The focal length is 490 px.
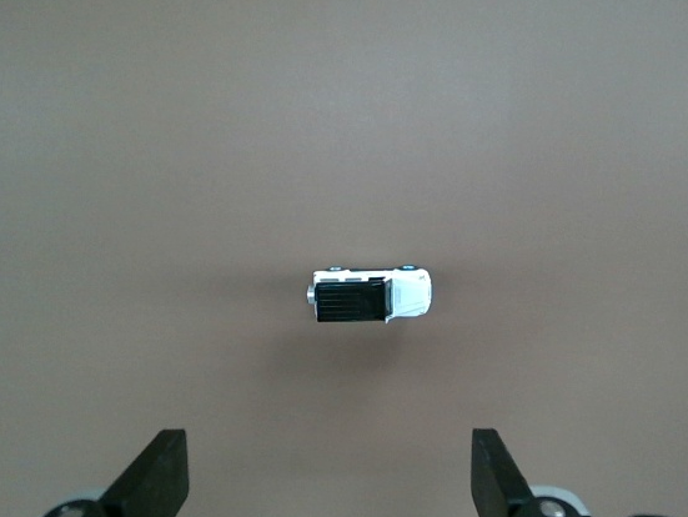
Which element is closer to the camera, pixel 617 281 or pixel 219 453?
pixel 617 281

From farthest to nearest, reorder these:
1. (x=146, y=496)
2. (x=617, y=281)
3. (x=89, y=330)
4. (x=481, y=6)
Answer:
(x=89, y=330), (x=617, y=281), (x=481, y=6), (x=146, y=496)

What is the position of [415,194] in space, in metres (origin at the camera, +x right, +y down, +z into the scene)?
(0.078, -0.070, 0.524)

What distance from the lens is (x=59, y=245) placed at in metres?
0.553

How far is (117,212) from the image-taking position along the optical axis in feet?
1.784

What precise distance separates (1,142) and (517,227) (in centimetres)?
57.2

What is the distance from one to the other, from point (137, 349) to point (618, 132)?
0.587m

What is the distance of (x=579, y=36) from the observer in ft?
1.602

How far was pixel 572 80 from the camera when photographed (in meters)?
0.496

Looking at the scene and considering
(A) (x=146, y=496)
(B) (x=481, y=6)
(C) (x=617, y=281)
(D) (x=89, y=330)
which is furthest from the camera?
(D) (x=89, y=330)

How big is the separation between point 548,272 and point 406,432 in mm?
248

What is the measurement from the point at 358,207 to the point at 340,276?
3.14 inches

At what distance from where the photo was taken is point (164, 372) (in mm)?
572

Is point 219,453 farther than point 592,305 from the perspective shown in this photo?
Yes

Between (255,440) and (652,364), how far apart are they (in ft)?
1.549

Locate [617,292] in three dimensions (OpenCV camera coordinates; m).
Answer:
(0.307, 0.039, 0.530)

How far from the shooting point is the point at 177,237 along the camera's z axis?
54.5cm

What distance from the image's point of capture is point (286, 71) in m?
0.510

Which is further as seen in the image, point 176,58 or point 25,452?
point 25,452

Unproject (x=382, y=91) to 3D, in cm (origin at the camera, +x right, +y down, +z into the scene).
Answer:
(4.1, -17.6, 50.8)

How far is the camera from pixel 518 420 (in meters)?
0.560

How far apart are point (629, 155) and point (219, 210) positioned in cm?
44.9

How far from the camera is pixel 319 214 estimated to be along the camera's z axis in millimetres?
533
